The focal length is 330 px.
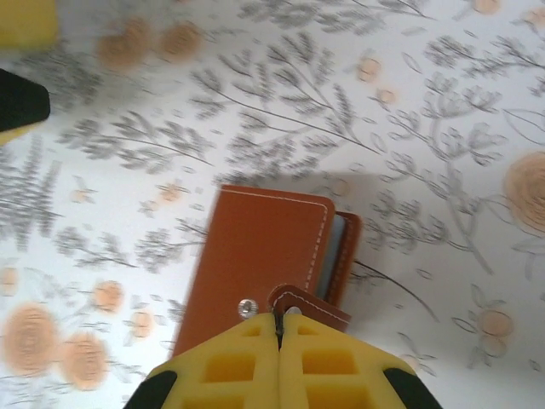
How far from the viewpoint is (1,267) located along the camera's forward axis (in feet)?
0.689

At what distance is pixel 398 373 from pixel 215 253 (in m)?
0.108

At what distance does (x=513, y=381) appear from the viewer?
0.143 m

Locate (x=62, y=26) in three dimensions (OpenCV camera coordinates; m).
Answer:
(-0.151, -0.126, 0.234)

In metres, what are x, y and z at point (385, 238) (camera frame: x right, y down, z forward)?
(0.054, 0.017, 0.164)

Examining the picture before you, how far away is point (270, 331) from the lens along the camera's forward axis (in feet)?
0.260

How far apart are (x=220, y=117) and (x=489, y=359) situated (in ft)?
0.596

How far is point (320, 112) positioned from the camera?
182 millimetres

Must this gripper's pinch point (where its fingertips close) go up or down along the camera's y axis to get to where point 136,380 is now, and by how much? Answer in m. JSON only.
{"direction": "down", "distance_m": 0.060}

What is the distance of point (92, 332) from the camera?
189 millimetres

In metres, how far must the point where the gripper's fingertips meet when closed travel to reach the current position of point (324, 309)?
0.023

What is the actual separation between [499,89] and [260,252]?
5.67 inches

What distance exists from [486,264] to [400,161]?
62 millimetres

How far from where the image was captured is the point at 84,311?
0.192 metres

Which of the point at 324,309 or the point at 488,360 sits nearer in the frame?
the point at 324,309

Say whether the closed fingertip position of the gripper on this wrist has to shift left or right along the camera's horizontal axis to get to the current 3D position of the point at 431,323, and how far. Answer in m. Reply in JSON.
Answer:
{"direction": "right", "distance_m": 0.071}

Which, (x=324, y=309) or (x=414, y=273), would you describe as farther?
(x=414, y=273)

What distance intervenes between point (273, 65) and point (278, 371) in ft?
0.567

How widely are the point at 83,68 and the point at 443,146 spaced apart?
231 mm

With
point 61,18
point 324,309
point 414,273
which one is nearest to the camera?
point 324,309

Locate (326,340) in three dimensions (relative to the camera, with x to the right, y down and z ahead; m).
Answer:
(0.011, 0.030, 0.073)

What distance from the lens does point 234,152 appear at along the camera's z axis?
189mm

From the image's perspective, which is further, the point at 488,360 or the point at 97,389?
the point at 97,389

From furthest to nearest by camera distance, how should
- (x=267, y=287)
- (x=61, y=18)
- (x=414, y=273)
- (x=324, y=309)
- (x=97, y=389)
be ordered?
(x=61, y=18), (x=97, y=389), (x=414, y=273), (x=267, y=287), (x=324, y=309)

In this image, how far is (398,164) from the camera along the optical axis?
16.9 centimetres

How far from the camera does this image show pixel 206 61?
20.4 cm

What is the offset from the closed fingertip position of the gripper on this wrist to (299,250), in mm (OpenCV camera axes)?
(8, -17, 37)
